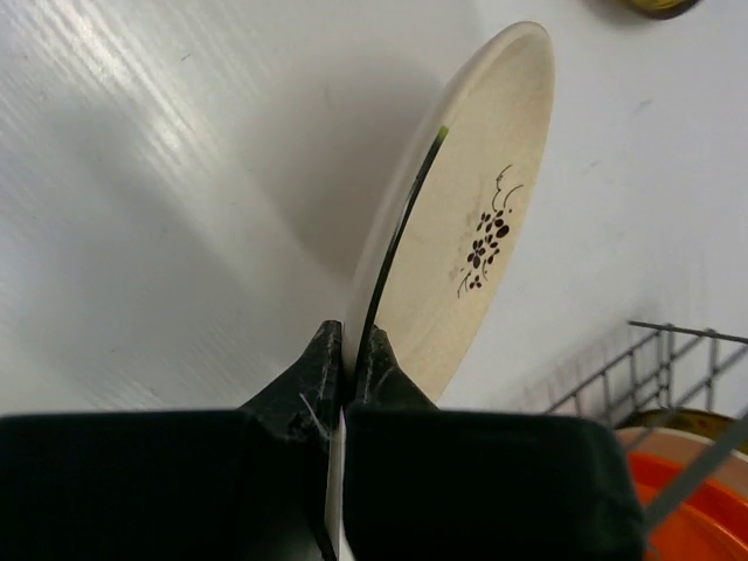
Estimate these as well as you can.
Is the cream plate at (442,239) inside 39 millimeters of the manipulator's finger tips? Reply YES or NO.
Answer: NO
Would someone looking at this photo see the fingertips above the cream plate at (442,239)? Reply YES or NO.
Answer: NO
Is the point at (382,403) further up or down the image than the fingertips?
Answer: down
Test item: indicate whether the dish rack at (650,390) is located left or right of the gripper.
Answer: right
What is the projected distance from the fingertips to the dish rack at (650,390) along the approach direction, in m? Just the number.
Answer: 0.102
